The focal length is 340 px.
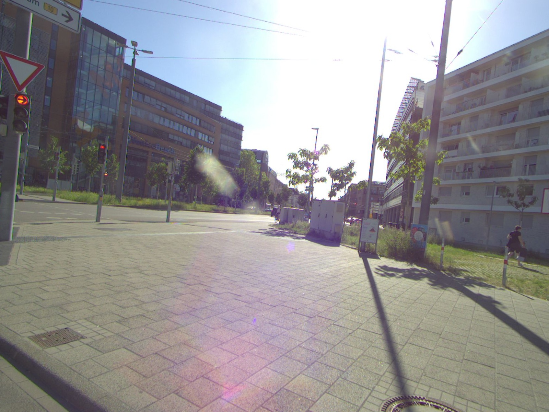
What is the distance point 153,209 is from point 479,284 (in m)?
26.5

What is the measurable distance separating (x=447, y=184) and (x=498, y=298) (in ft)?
130

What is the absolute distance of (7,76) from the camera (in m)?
7.69

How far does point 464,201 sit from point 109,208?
37.9 metres

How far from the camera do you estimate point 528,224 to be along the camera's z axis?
108 feet

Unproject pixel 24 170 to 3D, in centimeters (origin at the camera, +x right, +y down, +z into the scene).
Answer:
(-4067, -550, 5773)

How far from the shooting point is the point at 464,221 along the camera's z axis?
40426 mm

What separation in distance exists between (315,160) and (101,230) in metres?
15.3

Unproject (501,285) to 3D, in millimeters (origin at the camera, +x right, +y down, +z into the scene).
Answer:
(5690, 1913, 8165)

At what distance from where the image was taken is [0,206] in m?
16.1

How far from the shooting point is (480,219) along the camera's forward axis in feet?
125

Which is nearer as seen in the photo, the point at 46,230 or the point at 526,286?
the point at 526,286

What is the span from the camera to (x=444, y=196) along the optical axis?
43.5m

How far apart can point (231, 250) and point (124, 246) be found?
276cm

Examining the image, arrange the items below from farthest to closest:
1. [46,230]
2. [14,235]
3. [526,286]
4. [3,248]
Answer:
[46,230] > [14,235] > [526,286] > [3,248]

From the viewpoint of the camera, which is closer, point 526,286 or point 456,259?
point 526,286

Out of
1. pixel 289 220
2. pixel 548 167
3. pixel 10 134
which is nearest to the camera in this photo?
pixel 289 220

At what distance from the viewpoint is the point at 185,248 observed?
9.28m

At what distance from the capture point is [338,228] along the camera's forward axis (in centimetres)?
1630

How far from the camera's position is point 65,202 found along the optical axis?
2406cm

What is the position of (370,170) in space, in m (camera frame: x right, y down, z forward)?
(3.64, -1.29, 12.72)

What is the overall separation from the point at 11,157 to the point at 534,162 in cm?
7030

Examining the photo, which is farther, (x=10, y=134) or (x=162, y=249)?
(x=10, y=134)
